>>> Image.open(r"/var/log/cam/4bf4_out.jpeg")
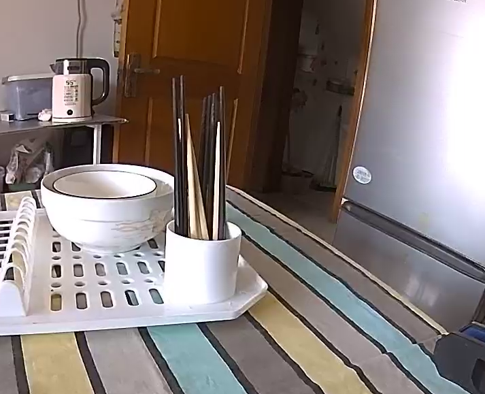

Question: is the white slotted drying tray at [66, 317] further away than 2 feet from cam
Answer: No.

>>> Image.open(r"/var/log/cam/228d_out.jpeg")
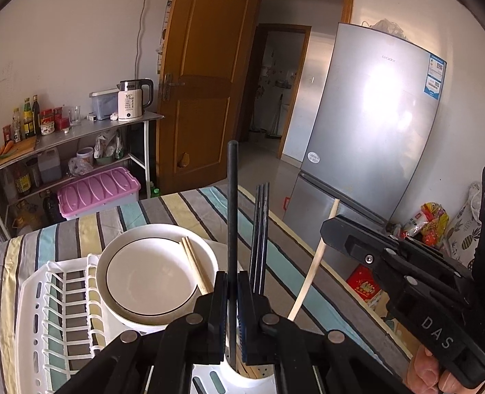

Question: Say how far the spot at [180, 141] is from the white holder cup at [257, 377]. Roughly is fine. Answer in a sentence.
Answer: I'd say 5 feet.

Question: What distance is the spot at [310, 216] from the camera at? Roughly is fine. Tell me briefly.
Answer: 3 feet from the camera.

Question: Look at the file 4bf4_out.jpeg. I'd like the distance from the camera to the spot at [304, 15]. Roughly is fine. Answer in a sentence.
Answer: It's 12 feet away.

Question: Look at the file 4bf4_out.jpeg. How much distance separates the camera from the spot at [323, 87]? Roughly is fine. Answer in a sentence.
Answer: I'd say 13 feet.

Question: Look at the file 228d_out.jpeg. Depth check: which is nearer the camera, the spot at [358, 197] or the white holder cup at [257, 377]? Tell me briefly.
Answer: The white holder cup at [257, 377].

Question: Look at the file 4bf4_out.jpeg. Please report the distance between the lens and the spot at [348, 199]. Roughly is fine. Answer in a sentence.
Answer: The depth is 4 feet.

